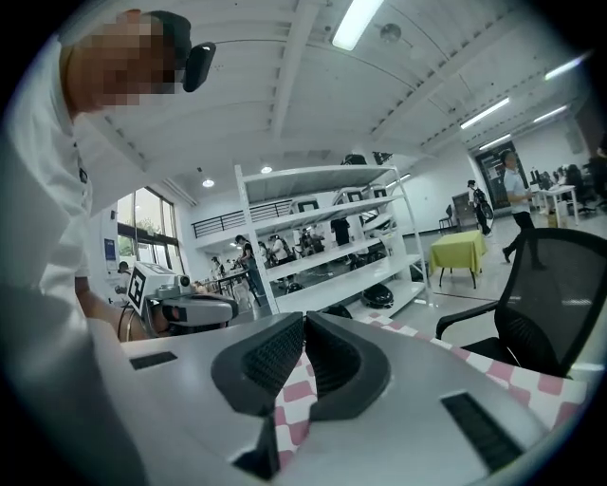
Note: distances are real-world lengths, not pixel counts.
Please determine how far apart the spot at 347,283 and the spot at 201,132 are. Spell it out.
two hundred sixty-one centimetres
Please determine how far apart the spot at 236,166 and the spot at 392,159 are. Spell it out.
five hundred nineteen centimetres
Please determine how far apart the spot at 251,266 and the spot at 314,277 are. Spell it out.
one hundred seventy-six centimetres
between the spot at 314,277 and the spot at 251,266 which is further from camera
the spot at 314,277
